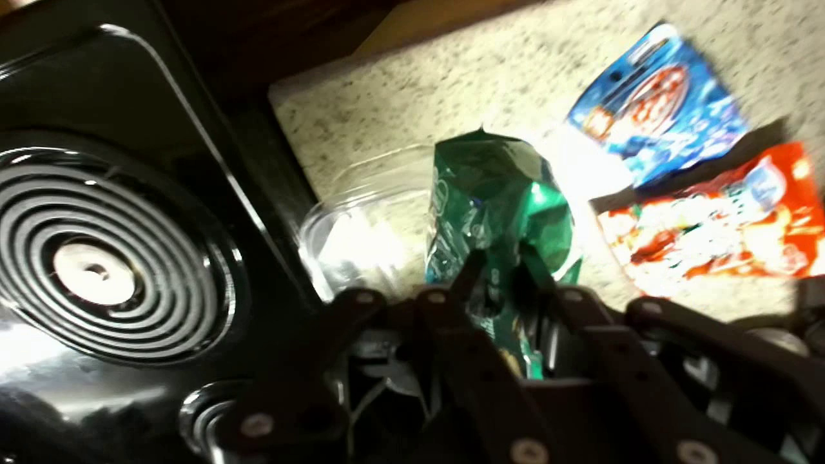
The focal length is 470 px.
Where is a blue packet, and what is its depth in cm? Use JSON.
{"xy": [657, 110], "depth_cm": 30.8}
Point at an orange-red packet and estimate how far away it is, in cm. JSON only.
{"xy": [737, 226], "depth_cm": 33.9}
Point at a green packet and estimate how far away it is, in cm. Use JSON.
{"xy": [499, 207], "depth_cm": 15.7}
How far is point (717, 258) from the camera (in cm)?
35.6
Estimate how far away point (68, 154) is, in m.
0.321
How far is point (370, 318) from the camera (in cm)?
11.6
